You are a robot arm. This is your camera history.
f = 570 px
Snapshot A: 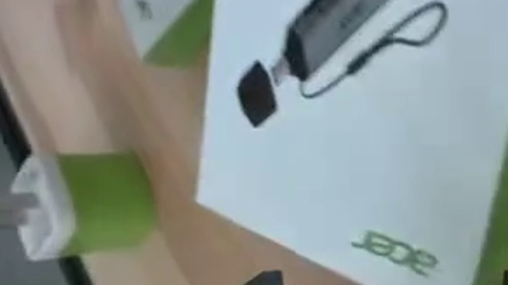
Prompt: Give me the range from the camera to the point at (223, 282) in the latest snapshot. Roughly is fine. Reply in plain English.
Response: Maybe 192 mm.

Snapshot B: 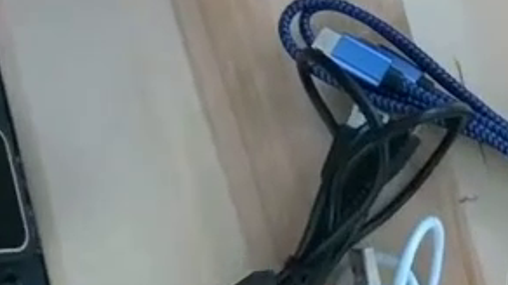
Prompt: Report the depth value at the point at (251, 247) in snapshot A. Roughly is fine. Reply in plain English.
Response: Estimated at 180 mm.

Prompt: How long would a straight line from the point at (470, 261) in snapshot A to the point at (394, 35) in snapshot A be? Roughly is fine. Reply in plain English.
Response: My estimate is 47 mm.

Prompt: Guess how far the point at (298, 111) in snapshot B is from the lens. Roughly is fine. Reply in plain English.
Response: Looks like 187 mm.

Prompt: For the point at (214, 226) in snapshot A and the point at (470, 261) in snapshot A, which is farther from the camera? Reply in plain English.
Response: It would be the point at (214, 226) in snapshot A.

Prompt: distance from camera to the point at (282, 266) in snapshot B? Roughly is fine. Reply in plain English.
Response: Estimated at 178 mm.

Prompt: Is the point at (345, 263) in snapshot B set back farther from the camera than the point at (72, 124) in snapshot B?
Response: no

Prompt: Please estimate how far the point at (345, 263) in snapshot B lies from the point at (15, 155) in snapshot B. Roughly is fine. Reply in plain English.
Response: Roughly 115 mm.

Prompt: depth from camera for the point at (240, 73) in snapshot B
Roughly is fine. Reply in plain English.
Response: That's 194 mm.

